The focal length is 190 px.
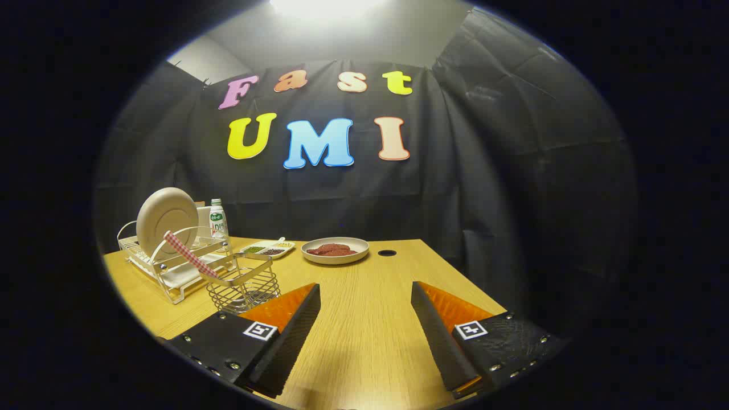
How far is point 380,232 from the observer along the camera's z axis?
901 millimetres

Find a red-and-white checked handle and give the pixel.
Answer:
[189,255]

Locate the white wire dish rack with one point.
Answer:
(166, 272)

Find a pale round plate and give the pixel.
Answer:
[168,218]

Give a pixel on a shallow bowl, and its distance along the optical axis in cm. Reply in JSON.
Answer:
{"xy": [335, 250], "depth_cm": 50.7}

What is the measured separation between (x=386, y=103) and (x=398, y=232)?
32.01 inches

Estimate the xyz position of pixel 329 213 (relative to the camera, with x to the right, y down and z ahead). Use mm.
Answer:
(-184, 7, 878)

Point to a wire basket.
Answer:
[244,289]

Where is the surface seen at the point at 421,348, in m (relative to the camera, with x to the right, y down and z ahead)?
(0.057, 0.166, 0.140)

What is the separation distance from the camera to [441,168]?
2.988 feet

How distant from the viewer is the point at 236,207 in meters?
0.82

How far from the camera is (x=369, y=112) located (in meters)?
0.86

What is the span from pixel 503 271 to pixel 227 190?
1458 mm

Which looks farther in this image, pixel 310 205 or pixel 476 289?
pixel 310 205

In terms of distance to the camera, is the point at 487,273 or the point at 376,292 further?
the point at 487,273

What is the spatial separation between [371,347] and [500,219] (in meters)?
0.81

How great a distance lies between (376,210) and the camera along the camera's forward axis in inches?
35.29

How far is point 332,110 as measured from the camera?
838mm

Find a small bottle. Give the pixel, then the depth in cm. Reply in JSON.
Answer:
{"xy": [217, 220], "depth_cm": 46.0}

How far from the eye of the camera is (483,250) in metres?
0.75

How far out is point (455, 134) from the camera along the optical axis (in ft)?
2.93

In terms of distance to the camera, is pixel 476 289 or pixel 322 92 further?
pixel 322 92

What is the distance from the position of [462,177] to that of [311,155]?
0.78 metres
